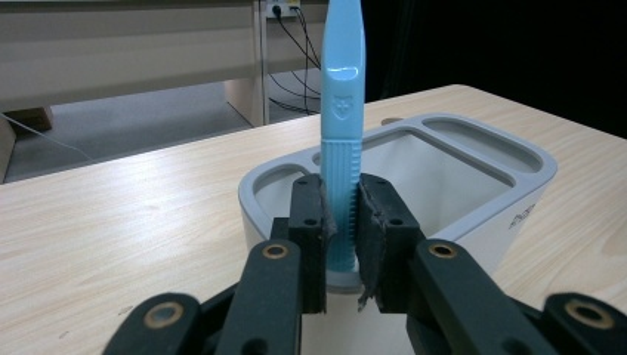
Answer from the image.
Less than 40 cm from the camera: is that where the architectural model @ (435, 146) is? This photo doesn't show any architectural model.
Locate the grey holder with one point. (473, 159)
